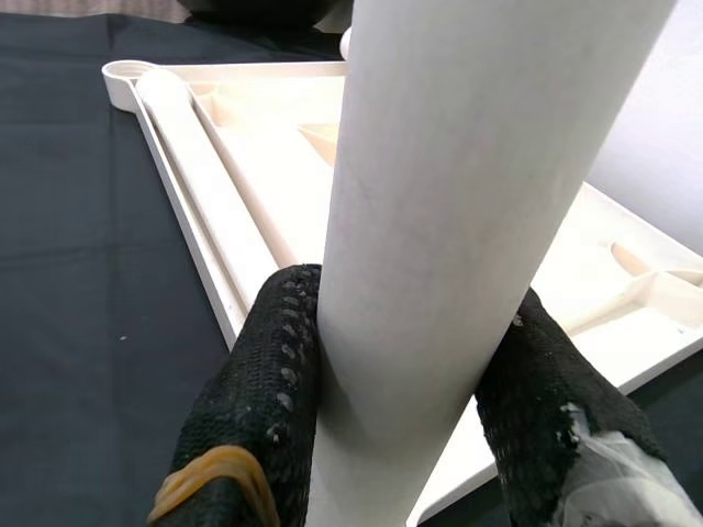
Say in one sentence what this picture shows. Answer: Two black textured gripper fingers are on either side of a thick white cylinder, with a white ribbed panel lying on a dark cloth behind it.
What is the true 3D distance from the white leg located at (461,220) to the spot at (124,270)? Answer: 303 mm
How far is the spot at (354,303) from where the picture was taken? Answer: 65 mm
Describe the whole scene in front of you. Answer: A smooth white cylinder stands out in the foreground between my two black fingers, one of which has a tan rubber band around it. Behind it, a white panel with raised edges and ribs rests on a dark cloth, with a long rounded white piece along its left side. A pale surface is visible at the right, and part of a dark rounded object shows at the top.
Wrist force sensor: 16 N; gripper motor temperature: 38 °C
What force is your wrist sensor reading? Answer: My wrist force sensor reads 16 N.
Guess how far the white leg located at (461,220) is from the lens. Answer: 55 mm
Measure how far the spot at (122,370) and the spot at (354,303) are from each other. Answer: 230 mm
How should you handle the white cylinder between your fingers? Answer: Keep a firm, even grip on both sides so the smooth, round surface doesn't slip or twist.
